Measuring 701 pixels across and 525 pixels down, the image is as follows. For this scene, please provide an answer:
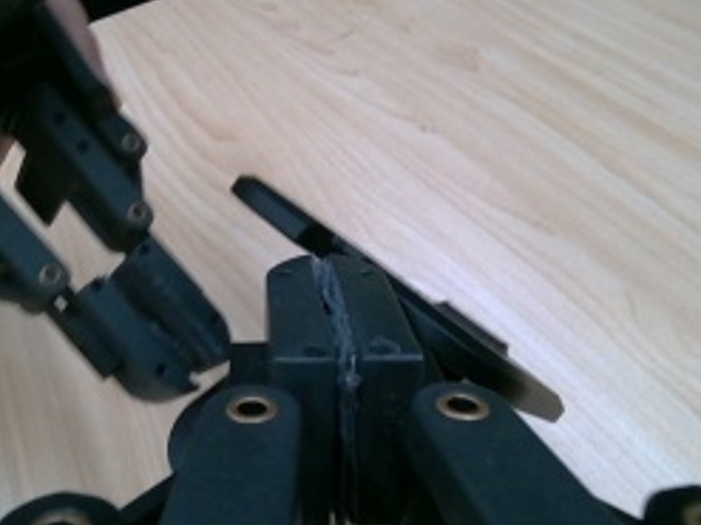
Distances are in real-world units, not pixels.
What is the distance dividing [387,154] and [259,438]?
0.308 m

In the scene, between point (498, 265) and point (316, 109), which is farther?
point (316, 109)

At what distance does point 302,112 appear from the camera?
391 mm

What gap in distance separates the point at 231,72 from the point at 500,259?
23.5cm

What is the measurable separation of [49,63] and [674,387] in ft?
0.830

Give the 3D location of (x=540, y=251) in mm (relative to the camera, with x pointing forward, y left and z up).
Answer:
(308, -89, 5)

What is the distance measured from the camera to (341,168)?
354mm

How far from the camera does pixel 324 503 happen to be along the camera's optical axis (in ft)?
0.264

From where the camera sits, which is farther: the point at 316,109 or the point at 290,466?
the point at 316,109

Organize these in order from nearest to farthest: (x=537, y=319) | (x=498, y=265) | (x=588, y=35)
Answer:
(x=537, y=319)
(x=498, y=265)
(x=588, y=35)

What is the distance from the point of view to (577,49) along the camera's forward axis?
1.369 ft

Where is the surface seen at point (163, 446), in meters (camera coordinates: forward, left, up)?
(0.246, 0.077, -0.076)

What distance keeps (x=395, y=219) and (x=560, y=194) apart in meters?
0.085

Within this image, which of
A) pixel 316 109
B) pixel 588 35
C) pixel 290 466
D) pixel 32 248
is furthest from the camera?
pixel 588 35

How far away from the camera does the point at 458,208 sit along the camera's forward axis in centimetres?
32.9

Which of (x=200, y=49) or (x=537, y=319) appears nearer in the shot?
(x=537, y=319)

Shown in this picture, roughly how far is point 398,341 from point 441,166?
28.0 cm

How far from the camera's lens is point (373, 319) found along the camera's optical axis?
88 mm

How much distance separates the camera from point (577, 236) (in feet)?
1.028

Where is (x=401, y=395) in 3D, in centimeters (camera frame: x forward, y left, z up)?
(7.9, -0.6, -1.7)

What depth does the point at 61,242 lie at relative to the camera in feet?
1.063

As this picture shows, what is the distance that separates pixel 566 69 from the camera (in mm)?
404

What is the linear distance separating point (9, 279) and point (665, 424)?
0.235 metres
